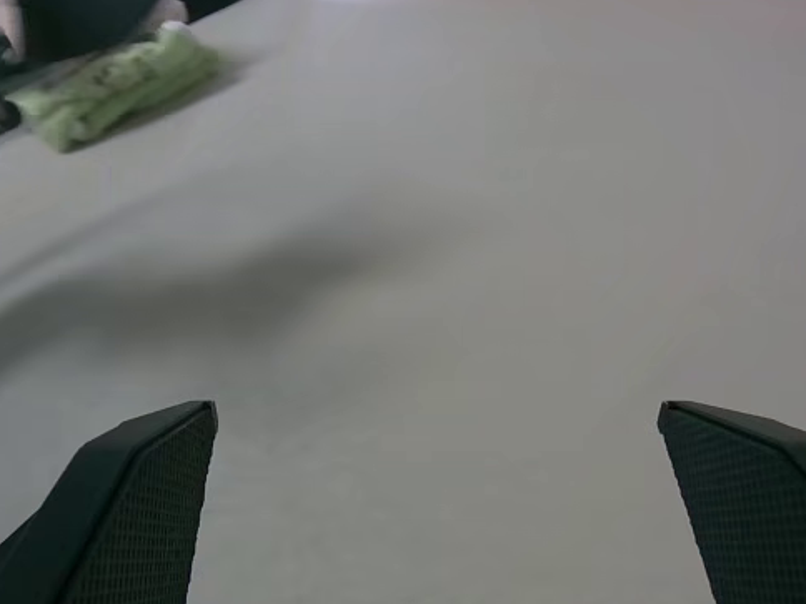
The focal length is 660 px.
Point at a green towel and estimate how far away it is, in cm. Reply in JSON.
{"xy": [119, 79], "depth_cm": 47.8}
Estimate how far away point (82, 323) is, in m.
0.309
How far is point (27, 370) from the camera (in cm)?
29.2
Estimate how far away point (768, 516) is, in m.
0.075
